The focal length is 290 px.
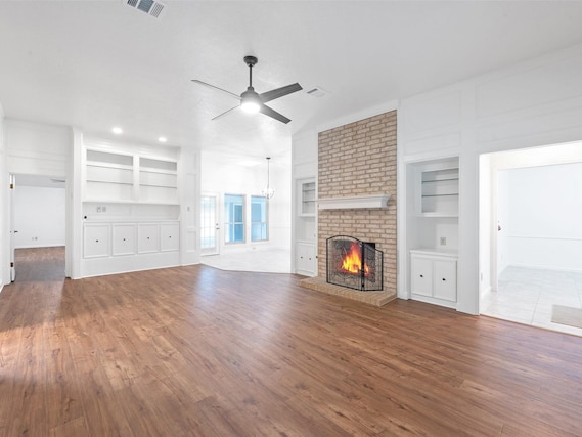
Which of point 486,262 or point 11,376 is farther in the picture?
point 486,262

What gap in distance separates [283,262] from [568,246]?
22.8ft

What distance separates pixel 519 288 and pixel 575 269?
287 centimetres

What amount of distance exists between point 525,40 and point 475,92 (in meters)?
0.86

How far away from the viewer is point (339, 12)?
2.63 m

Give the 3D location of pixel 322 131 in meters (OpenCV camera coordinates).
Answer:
(0.65, -1.77, 5.87)

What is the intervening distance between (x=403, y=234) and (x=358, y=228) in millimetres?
844

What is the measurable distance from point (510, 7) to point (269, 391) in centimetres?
383

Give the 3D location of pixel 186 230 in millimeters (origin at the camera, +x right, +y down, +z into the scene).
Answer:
(-2819, 330, 7843)

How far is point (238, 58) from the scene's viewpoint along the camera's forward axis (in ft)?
11.0

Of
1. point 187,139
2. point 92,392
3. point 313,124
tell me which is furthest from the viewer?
point 187,139

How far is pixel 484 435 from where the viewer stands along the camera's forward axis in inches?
68.5

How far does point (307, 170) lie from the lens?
6298mm

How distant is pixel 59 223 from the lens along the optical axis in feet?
41.1

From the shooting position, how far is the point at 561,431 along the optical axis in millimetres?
1782

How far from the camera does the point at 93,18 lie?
9.04 ft

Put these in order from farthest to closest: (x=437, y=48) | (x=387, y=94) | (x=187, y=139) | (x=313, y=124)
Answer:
(x=187, y=139) > (x=313, y=124) > (x=387, y=94) > (x=437, y=48)

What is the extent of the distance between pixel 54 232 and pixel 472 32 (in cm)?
1546

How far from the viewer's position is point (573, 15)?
2.66 meters

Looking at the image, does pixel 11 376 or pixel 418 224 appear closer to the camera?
pixel 11 376

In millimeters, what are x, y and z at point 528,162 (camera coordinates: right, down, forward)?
(3843, -912, 4645)

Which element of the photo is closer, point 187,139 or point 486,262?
point 486,262

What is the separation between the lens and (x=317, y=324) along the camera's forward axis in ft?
11.6
